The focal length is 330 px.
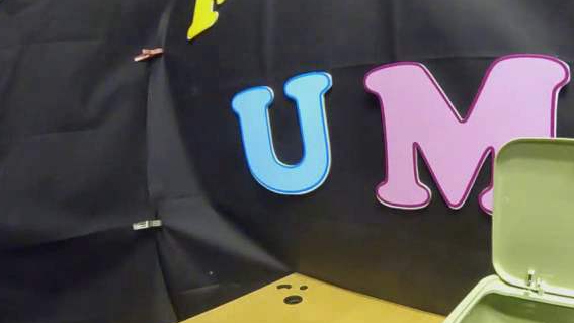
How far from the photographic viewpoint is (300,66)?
2.235ft

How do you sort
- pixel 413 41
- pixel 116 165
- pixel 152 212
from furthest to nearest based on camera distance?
1. pixel 152 212
2. pixel 116 165
3. pixel 413 41

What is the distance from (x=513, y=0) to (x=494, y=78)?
0.16 m

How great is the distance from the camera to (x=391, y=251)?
0.62 meters

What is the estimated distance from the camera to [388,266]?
64.0 cm

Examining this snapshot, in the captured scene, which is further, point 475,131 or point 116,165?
point 116,165

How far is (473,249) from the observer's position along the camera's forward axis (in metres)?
0.49

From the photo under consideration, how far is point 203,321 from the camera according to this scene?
0.70m

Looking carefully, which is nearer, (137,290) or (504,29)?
(504,29)

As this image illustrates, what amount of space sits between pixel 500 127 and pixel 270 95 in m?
0.48

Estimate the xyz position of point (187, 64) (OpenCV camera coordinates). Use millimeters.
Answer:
(-313, -337, 923)

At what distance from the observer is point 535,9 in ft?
1.12

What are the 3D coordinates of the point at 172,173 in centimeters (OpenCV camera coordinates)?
(-36.1, 2.6, 98.6)

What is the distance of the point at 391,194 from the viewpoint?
0.59 metres

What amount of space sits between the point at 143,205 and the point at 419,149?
802 millimetres

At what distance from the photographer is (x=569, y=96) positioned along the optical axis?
1.078ft

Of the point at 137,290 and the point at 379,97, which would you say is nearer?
the point at 379,97

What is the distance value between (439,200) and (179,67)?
0.86m

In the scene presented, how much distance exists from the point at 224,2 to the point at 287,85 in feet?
1.17

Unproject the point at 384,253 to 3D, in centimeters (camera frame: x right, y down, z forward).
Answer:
(20.1, 21.8, 63.8)

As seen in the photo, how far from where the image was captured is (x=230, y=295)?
97.9 cm

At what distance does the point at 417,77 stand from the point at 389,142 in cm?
14.3

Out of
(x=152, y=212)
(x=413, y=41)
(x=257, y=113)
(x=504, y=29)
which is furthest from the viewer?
(x=152, y=212)
